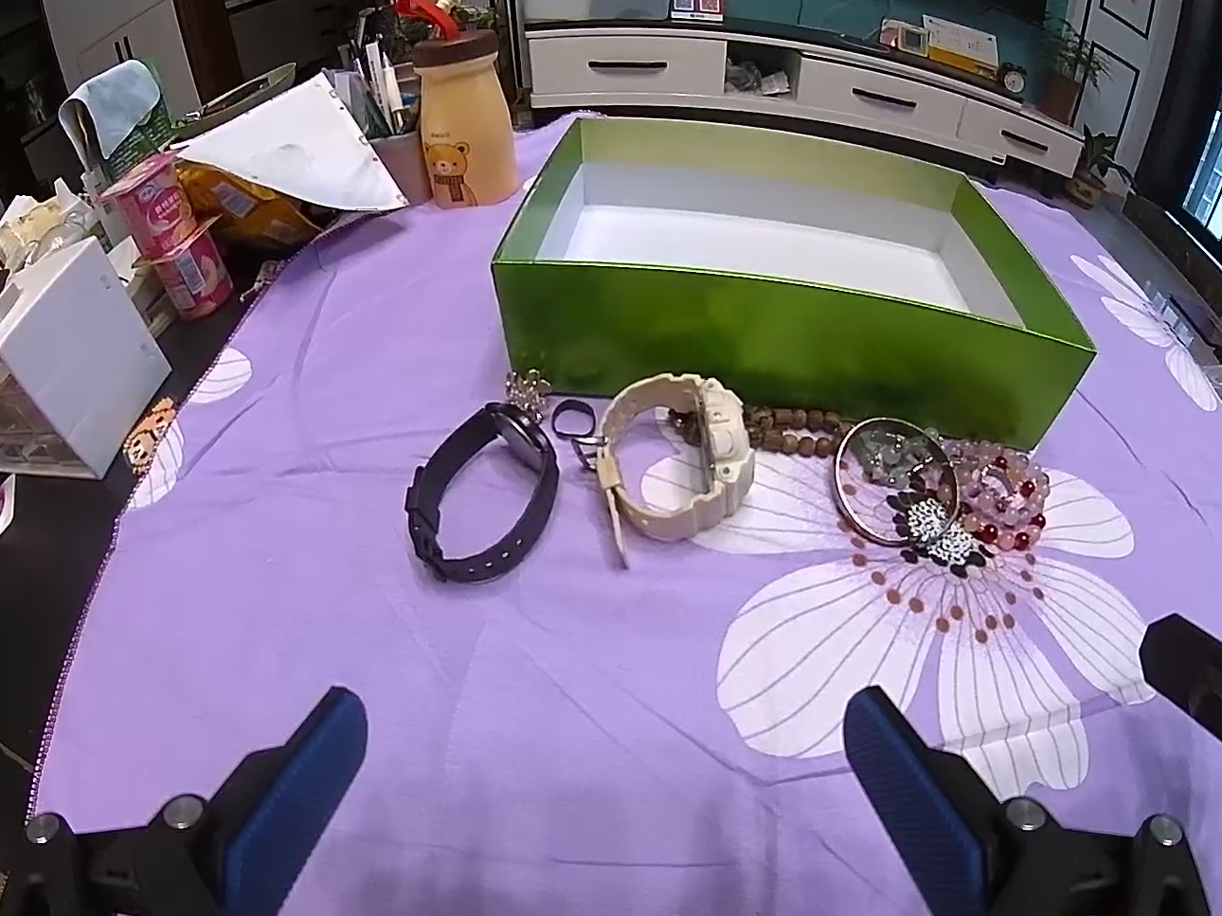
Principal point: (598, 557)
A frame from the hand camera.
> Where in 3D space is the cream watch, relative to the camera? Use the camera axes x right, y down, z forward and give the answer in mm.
(44, -41, 208)
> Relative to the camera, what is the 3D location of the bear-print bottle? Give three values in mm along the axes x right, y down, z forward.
(-99, -294, 328)
